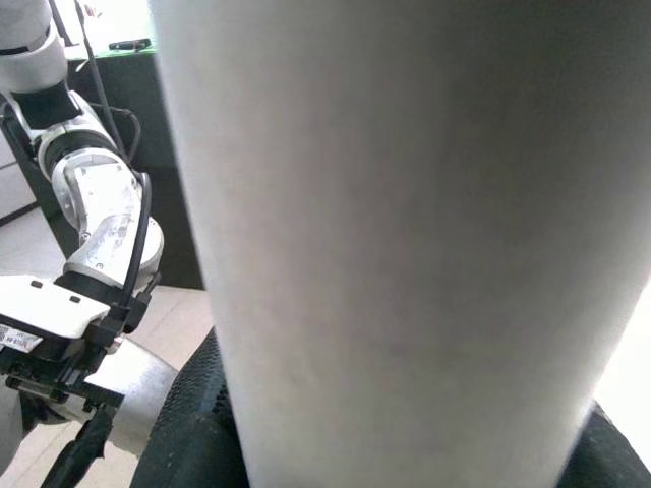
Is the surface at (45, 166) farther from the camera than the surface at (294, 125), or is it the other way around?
surface at (45, 166)
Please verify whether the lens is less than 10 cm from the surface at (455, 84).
yes
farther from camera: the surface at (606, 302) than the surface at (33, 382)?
no
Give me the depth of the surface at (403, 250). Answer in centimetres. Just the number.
4.8
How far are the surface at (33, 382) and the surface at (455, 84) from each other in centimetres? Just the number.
27.3
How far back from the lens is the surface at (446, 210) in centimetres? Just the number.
4.6
